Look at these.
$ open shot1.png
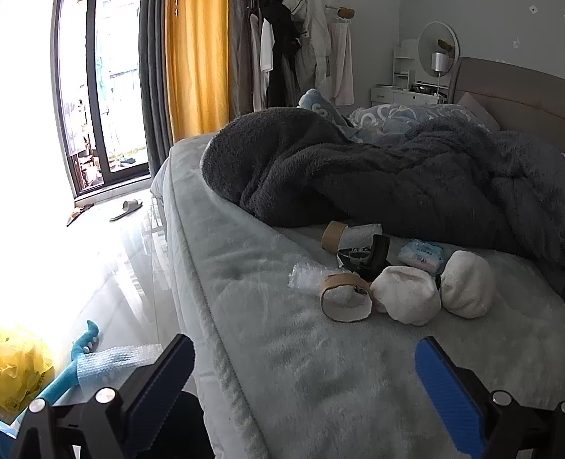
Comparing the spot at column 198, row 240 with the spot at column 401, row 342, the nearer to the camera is the spot at column 401, row 342.
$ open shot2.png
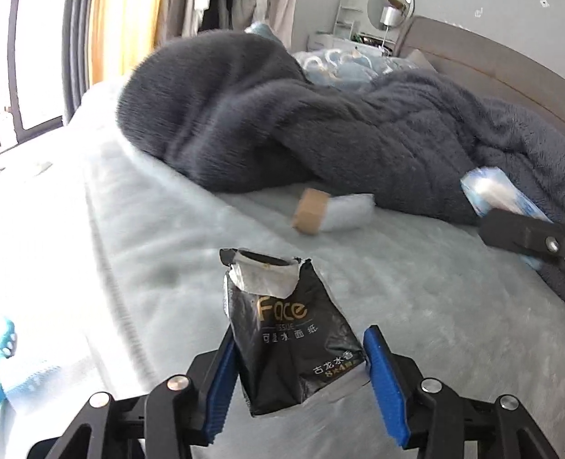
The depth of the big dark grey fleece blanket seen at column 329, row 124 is 0.266 meters.
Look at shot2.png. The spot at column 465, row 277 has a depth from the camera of 0.242 meters.
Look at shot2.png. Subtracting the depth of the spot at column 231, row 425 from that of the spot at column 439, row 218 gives 0.216 meters.
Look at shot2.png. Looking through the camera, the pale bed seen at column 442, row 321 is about 0.191 meters away.
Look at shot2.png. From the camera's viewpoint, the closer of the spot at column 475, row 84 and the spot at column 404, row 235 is the spot at column 404, row 235.
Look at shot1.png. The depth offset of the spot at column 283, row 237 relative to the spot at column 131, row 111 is -1.507 meters.
